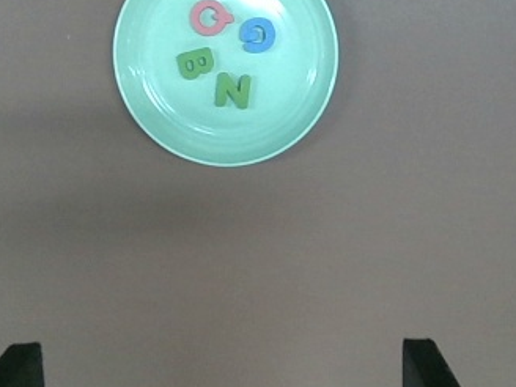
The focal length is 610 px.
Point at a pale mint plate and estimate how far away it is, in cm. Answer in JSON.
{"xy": [225, 52], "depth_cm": 55.6}
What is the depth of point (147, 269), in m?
0.598
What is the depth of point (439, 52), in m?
0.556
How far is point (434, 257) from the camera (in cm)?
59.0
